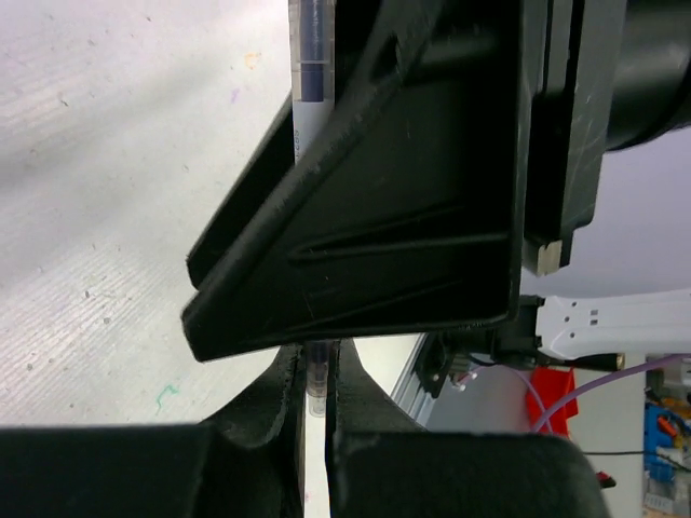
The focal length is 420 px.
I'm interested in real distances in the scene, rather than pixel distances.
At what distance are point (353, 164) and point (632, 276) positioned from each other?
81.0 cm

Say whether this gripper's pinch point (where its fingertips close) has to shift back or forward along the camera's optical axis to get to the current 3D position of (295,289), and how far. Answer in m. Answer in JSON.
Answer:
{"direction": "back", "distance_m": 0.046}

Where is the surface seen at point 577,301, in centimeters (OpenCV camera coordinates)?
(24.2, 4.2, 45.0)

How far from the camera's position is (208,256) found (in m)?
0.132

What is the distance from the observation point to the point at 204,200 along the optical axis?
0.293 m

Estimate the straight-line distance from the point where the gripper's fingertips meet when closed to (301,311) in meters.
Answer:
0.044

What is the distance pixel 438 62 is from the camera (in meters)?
0.081

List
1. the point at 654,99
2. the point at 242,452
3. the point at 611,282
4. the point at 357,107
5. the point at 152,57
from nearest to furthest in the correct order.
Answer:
the point at 242,452
the point at 357,107
the point at 654,99
the point at 152,57
the point at 611,282

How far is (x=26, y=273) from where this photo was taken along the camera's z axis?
210 mm

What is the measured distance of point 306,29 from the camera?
84 millimetres

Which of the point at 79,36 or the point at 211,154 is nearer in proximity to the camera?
the point at 79,36

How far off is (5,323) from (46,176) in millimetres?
77

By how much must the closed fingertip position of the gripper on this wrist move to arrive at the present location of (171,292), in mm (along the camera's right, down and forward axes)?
(-110, -4, 125)

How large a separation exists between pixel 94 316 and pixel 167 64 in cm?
16.6

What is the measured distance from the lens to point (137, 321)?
25.6 cm

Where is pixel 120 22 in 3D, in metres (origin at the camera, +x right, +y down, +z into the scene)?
(-0.138, -0.143, 0.248)

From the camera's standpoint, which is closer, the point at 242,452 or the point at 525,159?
the point at 242,452

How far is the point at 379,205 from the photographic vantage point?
96mm

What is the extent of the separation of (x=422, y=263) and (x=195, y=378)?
0.236 meters

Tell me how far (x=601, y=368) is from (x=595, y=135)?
41.7cm

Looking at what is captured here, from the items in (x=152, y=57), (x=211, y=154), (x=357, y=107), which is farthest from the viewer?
(x=211, y=154)

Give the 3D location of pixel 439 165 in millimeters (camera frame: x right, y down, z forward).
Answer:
(20, -22, 94)

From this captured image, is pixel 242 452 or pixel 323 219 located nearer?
pixel 242 452

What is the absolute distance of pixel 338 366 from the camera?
10.4cm

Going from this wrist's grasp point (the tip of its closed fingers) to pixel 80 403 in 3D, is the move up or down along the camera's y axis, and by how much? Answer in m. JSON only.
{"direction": "down", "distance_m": 0.053}

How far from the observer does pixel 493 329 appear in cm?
52.2

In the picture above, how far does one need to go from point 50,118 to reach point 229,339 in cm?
19.6
